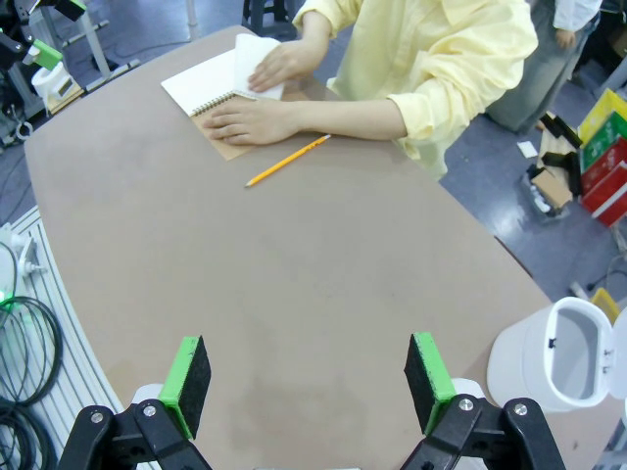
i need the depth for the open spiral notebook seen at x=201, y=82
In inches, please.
Maybe 25.7 inches.

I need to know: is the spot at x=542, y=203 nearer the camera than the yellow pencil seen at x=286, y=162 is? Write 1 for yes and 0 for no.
0

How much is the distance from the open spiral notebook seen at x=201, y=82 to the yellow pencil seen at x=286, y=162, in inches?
About 11.1 inches, straight-line.

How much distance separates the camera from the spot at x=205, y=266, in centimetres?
I'd estimate 48.4 centimetres.

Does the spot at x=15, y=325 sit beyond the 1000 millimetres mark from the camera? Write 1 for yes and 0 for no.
0

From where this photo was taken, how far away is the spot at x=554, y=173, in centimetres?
Estimated at 181.6 centimetres.

